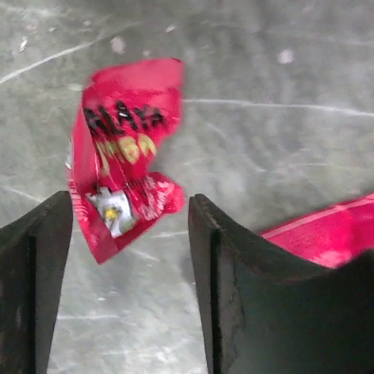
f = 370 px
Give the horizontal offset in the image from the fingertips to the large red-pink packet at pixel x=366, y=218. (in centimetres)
right: 12.5 centimetres
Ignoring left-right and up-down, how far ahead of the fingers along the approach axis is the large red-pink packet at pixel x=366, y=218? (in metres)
roughly 0.021 metres
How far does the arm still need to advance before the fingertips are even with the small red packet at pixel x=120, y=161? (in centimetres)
roughly 1.6 centimetres
